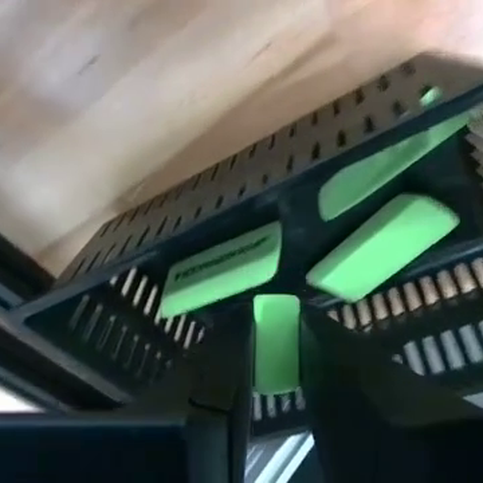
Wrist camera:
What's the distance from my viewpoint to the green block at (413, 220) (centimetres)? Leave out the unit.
15.1
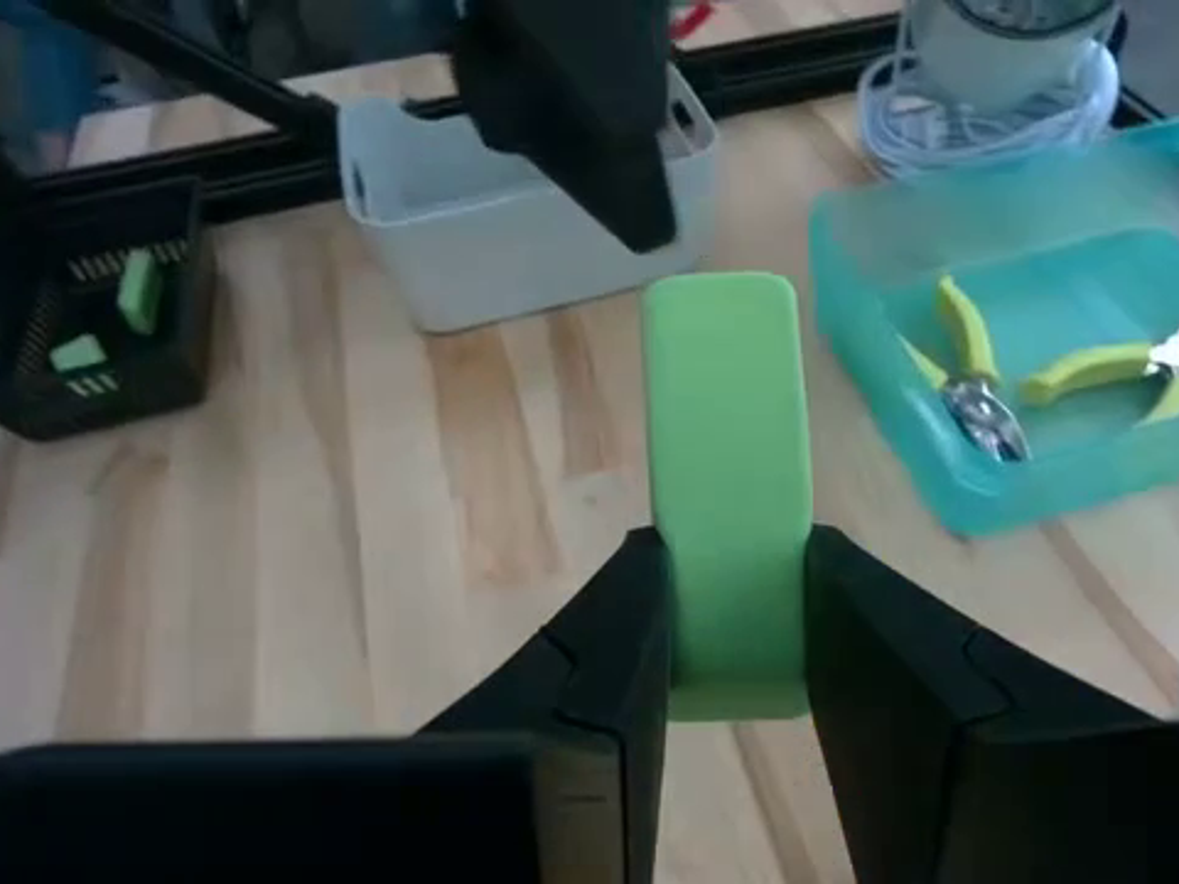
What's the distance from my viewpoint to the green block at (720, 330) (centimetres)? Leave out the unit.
10.7
